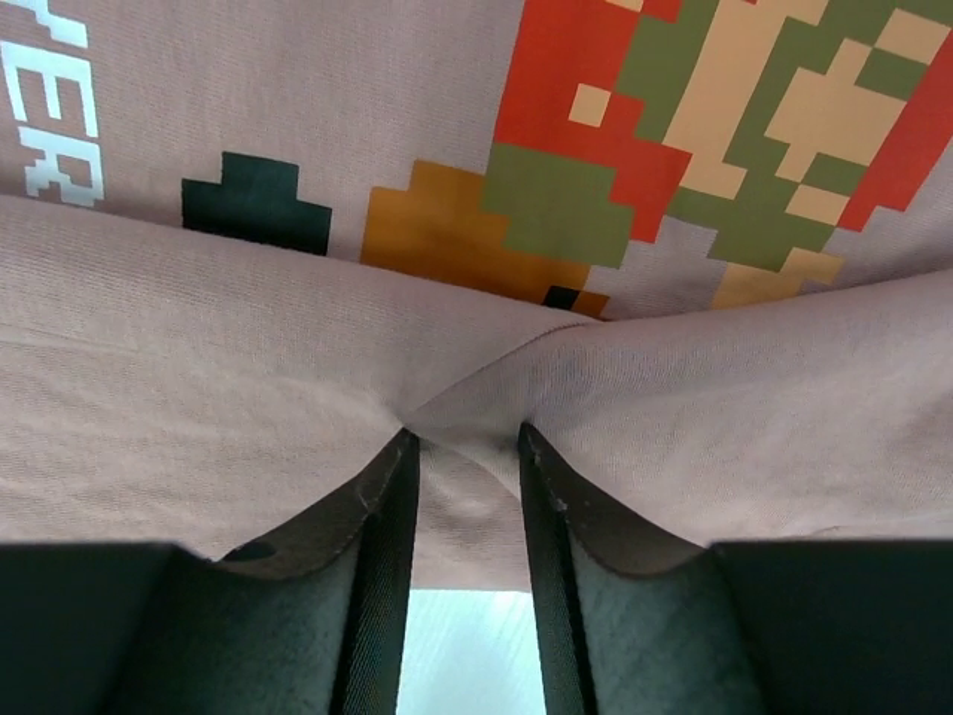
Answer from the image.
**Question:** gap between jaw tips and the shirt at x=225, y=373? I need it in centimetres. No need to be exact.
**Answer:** 6

